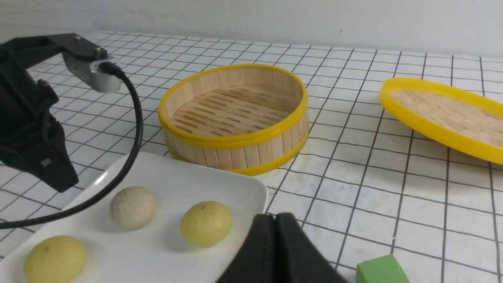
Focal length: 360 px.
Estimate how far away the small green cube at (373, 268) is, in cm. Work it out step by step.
Real size ≈ 3.9 cm
Edges: (356, 268), (402, 268)
Apparent size = 402 − 356 = 46 px
Distance = focal length × real size ÷ apparent size = 360 × 3.9 ÷ 46 = 30.5 cm
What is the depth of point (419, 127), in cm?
42.0
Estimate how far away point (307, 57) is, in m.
0.796
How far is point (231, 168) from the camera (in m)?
0.477
